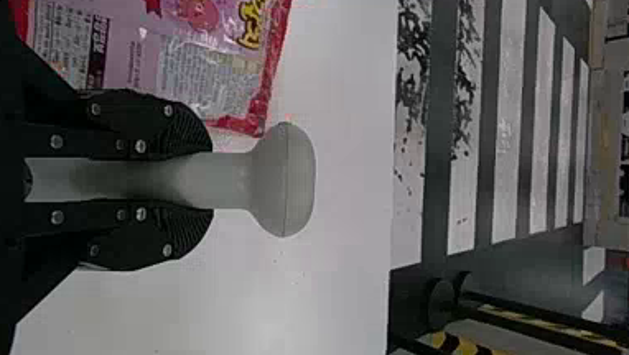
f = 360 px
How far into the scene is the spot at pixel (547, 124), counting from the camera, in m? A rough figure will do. 3.70 metres
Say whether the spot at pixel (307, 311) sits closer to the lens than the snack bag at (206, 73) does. no
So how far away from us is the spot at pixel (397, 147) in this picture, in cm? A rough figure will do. 187 centimetres
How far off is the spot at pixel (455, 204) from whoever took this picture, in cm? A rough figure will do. 233 centimetres
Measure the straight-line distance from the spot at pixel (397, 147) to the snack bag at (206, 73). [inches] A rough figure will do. 65 inches
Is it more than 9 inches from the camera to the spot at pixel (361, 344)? yes
